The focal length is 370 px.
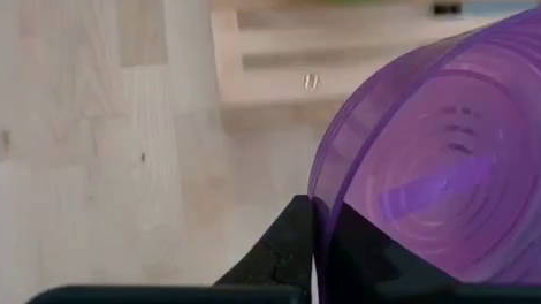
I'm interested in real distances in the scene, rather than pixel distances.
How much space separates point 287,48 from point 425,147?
12.1 centimetres

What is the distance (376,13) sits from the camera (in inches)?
9.10

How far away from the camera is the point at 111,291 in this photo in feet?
0.12

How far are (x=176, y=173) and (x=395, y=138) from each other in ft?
0.95

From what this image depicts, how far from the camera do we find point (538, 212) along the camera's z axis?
139 mm

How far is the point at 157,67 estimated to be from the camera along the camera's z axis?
1.236 feet

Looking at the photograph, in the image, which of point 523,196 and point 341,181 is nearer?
point 341,181

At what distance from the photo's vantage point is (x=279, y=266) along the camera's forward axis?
0.06 metres

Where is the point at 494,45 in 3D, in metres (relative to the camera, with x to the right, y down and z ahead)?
(0.070, -0.033, 0.114)

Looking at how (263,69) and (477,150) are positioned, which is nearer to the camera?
(477,150)

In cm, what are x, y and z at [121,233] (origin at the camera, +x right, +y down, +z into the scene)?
(-14.8, 8.0, 36.9)

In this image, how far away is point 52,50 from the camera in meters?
0.36

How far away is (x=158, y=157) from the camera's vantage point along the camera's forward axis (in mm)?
375

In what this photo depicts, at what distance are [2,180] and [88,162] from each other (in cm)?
8.0

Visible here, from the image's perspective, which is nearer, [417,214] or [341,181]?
[341,181]

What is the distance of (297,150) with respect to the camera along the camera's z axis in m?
0.39

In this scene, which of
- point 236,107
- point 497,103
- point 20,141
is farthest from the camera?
point 20,141

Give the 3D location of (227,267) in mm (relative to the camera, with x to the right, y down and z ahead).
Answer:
(-44, 118, 381)

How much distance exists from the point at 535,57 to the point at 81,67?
1.230 ft

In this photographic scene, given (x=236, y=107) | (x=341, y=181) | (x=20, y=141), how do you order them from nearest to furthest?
(x=341, y=181), (x=236, y=107), (x=20, y=141)

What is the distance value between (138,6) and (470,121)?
34.9 centimetres

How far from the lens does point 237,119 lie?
0.39 m

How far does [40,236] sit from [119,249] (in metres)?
0.07
